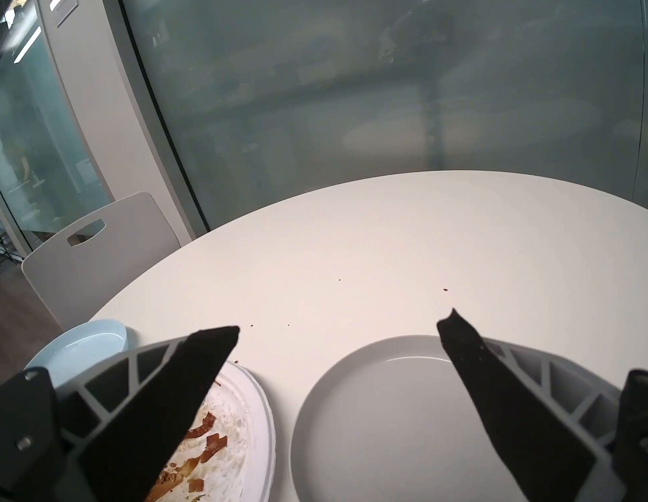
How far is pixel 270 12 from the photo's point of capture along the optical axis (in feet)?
2.466

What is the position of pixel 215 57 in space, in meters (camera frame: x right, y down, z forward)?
(-0.317, -0.558, 0.881)

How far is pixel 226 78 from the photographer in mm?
904

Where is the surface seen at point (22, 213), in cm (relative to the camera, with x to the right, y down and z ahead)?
(-315.8, -38.2, 294.1)

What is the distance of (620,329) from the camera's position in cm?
25.0

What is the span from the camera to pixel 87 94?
1.112m

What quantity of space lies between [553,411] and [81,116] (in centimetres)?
167.3

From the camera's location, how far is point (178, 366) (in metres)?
0.081

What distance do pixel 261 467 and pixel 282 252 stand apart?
1.148 ft

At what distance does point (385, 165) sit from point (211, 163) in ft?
2.027

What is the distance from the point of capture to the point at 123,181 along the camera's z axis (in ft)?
4.281

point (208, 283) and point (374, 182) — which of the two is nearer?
point (208, 283)

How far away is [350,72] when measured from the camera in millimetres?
769

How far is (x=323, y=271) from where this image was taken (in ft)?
1.514

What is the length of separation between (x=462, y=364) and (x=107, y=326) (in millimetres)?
525

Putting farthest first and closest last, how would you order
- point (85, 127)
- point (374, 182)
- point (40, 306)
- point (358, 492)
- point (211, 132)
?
point (40, 306), point (85, 127), point (211, 132), point (374, 182), point (358, 492)

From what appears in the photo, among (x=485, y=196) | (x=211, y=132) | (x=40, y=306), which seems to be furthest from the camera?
(x=40, y=306)

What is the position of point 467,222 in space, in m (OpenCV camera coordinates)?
(0.219, -0.044, 0.479)

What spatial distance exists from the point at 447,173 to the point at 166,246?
911mm

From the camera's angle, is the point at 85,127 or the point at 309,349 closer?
the point at 309,349

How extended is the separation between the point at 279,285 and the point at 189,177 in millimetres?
926

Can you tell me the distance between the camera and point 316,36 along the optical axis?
0.748 metres
